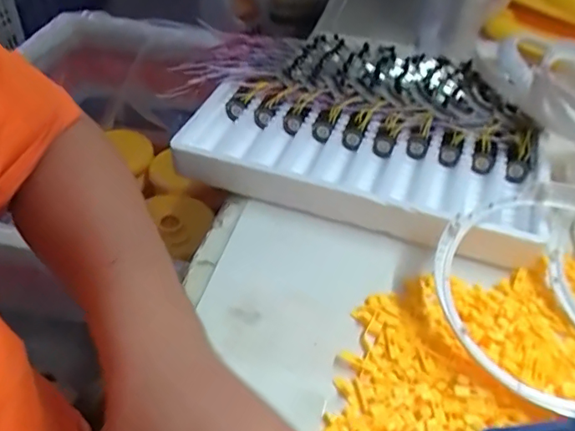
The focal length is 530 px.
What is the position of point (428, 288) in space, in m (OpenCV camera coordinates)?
(0.115, 0.060, 0.436)

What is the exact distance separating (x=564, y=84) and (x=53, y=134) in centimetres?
54.9

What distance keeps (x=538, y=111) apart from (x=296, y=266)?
294 mm

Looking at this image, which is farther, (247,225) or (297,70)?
(297,70)

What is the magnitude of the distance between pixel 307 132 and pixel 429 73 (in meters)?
0.147

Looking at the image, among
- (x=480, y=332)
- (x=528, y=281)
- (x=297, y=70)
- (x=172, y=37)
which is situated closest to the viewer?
(x=480, y=332)

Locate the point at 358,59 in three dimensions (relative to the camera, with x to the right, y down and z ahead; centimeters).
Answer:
(8.1, -17.6, 60.5)

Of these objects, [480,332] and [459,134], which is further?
[459,134]

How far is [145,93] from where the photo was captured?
1.121 metres

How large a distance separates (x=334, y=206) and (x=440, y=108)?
183 millimetres

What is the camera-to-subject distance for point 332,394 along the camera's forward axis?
37.5 cm

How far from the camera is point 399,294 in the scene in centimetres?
43.2

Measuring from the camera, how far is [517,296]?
430 mm

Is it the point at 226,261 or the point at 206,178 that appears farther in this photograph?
the point at 206,178

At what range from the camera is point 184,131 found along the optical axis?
51.0 cm

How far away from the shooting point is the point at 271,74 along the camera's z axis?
0.592 metres

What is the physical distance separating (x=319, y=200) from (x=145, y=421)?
0.282m

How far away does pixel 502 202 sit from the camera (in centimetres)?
43.2

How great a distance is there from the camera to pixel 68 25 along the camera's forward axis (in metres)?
1.102

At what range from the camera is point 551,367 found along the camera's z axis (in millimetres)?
378

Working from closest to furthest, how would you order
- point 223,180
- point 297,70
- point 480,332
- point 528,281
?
point 480,332 → point 528,281 → point 223,180 → point 297,70

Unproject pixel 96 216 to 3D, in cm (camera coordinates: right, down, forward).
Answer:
(-11.3, 0.1, 31.5)

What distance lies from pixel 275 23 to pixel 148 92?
311 mm
